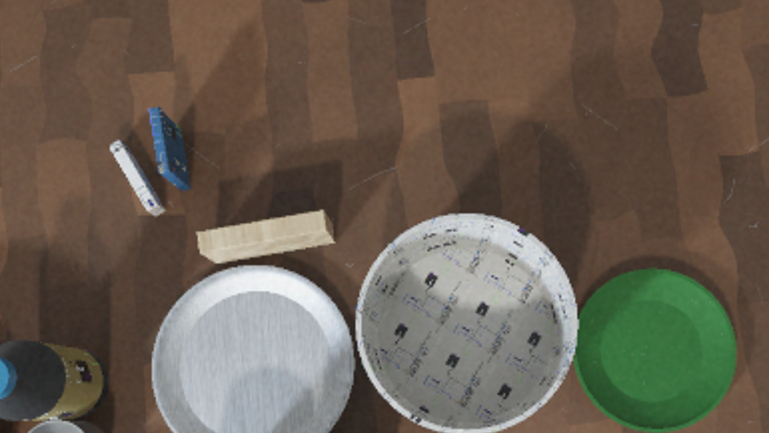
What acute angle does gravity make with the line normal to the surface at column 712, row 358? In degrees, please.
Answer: 24
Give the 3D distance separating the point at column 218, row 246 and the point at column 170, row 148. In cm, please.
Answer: 9.5
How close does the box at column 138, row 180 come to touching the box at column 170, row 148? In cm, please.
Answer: 2.0
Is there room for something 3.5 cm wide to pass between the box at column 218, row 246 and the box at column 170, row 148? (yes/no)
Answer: yes
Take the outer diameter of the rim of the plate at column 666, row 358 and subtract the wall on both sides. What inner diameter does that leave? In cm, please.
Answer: 13.0
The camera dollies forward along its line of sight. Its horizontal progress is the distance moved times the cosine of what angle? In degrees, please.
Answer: 78
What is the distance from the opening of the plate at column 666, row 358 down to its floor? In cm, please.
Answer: 1.2
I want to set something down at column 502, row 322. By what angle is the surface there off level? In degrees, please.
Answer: 0
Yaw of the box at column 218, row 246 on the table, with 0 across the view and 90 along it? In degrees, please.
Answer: 9
